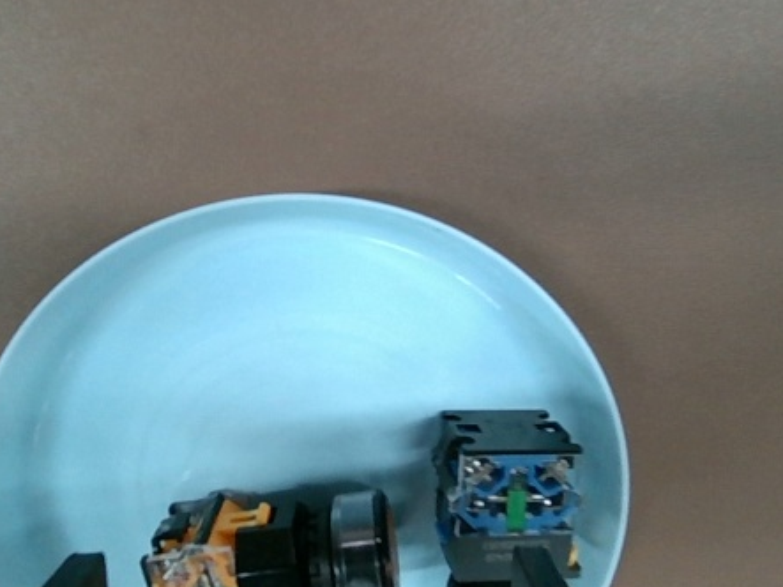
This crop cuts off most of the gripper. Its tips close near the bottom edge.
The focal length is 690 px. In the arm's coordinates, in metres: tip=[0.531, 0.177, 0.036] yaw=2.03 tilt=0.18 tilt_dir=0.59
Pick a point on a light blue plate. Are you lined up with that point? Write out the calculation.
Light blue plate: pixel (258, 342)
Where the gripper would land: (319, 470)
Error right in the picture ≈ -0.015 m
Error up in the picture ≈ 0.041 m
Picture right, in the arm's axes = (cos(yaw), sin(yaw)) = (cos(2.03), sin(2.03)) = (-0.443, 0.896)
Picture up, in the arm's axes = (-sin(yaw), cos(yaw)) = (-0.896, -0.443)
Move = error right × picture right + error up × picture up = -0.015 × (-0.443, 0.896) + 0.041 × (-0.896, -0.443) = (-0.030, -0.032) m
Target = tip + move = (0.531, 0.177) + (-0.030, -0.032) = (0.501, 0.145) m
Length of the move = √((-0.030)² + (-0.032)²) = 0.044 m
Lined up (within 0.02 m)? 0.044 ≥ 0.02, so no
